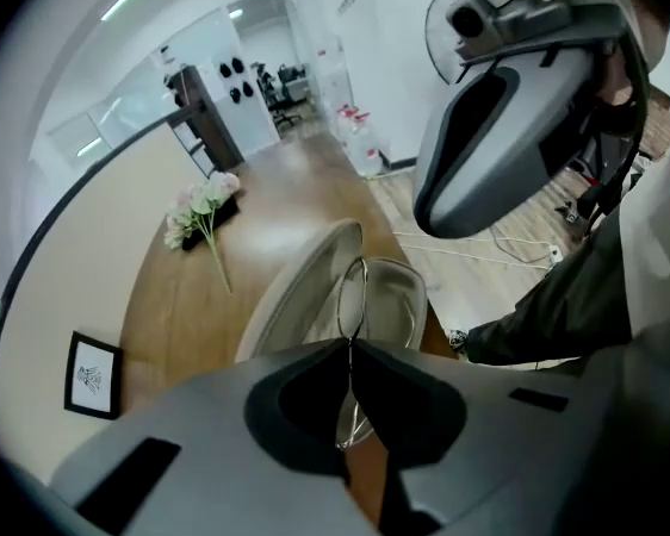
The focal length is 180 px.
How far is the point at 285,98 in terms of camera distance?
2806 mm

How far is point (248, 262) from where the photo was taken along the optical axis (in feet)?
0.851

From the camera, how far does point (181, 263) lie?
30.7 cm

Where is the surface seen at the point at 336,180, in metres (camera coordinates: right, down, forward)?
(0.002, -0.162, 0.308)

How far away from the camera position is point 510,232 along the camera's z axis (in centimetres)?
89.6

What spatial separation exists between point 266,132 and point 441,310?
3443mm

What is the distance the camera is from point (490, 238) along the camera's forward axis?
36.57 inches

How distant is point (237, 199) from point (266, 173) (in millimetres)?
98

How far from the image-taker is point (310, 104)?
3164 mm

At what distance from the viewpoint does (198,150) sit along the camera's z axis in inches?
30.53

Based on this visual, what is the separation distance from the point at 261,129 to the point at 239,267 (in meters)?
3.310

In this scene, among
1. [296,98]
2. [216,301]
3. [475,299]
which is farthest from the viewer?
[296,98]

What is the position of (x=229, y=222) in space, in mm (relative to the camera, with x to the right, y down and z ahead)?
(-212, -88, 327)

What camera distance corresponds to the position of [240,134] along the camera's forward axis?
2.361 m

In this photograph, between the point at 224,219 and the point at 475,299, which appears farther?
the point at 475,299

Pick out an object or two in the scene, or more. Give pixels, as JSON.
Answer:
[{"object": "glasses", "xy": [352, 294]}]

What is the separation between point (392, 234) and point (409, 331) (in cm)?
12.3

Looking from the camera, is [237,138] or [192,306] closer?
[192,306]
